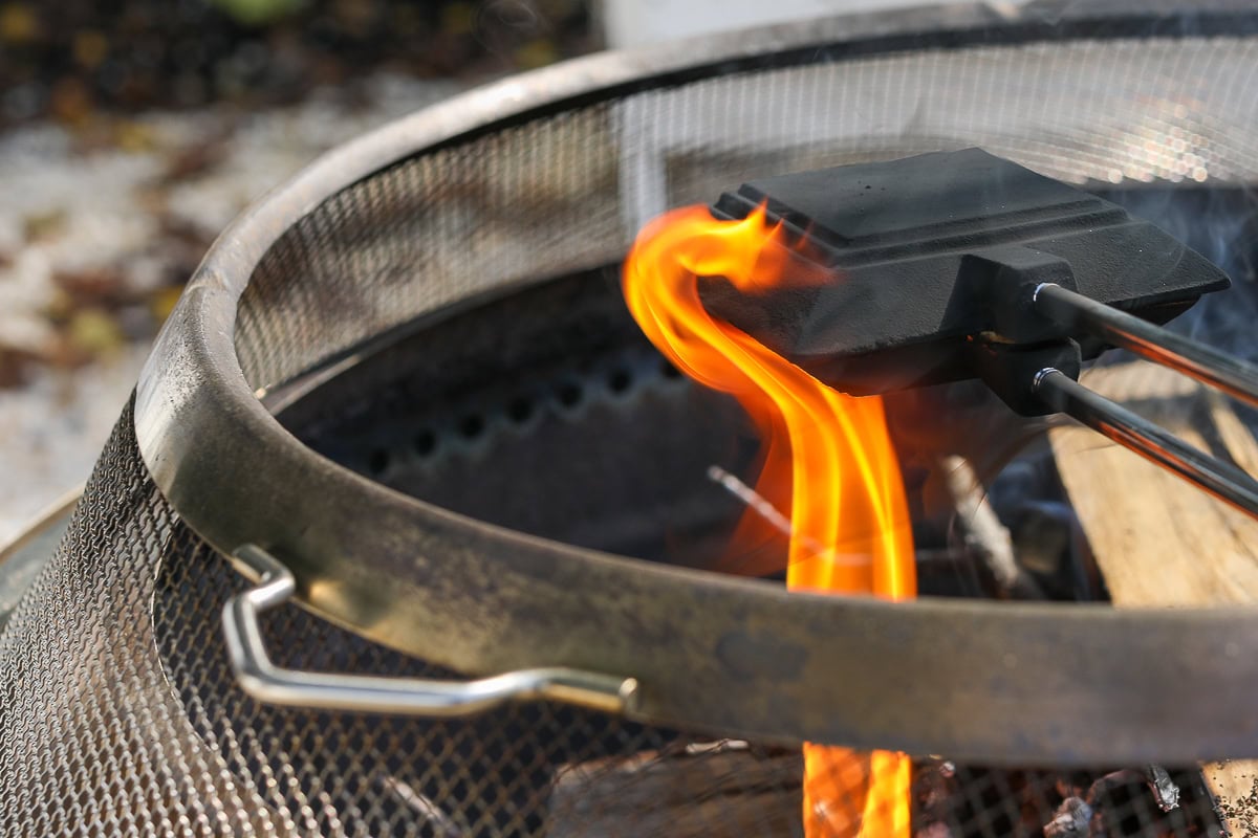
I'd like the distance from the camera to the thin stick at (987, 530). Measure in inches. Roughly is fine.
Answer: 32 inches from the camera.
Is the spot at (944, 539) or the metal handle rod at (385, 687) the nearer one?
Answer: Going with the metal handle rod at (385, 687).
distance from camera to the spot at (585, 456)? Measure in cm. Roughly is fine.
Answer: Depth: 87 centimeters.
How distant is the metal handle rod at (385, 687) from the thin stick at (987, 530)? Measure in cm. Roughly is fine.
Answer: Estimated: 37 centimeters.
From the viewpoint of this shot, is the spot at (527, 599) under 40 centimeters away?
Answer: no
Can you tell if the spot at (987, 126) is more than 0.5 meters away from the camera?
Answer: yes
